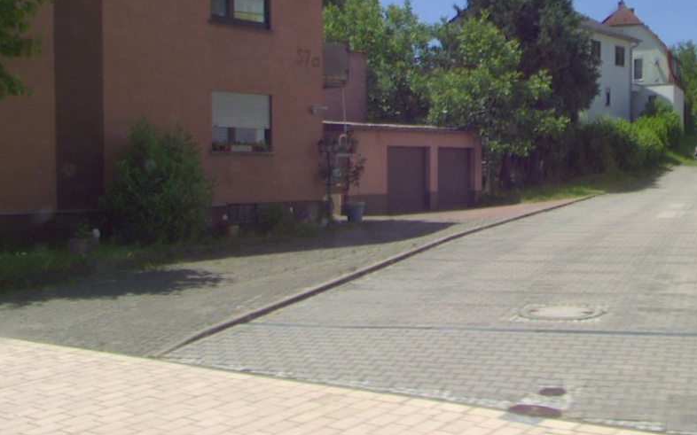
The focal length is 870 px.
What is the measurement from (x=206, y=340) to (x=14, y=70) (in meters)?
10.4

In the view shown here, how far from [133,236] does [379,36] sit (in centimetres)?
2237

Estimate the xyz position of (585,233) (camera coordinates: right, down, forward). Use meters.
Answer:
(4.48, 0.29, 16.06)

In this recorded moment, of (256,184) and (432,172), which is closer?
(256,184)

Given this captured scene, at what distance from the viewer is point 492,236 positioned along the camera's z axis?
16.1 meters

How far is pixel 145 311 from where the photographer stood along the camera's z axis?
10.3 meters

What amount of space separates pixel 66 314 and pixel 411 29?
29.9 metres

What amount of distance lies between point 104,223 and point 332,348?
11255 millimetres

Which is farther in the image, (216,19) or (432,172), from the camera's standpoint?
(432,172)

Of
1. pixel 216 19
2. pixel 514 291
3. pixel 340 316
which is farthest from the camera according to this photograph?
pixel 216 19

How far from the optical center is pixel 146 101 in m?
18.5

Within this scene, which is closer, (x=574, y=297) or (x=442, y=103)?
(x=574, y=297)

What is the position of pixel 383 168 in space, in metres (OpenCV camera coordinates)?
(1.18, -1.53, 28.31)

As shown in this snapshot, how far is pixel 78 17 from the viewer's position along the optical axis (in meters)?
17.4

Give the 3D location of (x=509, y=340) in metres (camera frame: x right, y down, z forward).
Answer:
(1.40, 1.02, 7.42)

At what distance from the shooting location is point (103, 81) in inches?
702

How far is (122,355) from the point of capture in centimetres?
778

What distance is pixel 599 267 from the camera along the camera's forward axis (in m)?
11.5

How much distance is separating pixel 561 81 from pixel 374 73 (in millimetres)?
7940

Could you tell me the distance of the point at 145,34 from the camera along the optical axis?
1850 cm

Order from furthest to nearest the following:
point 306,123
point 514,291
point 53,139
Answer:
point 306,123 > point 53,139 > point 514,291

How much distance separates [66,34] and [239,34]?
4.12 meters

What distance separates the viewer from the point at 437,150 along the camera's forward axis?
1190 inches
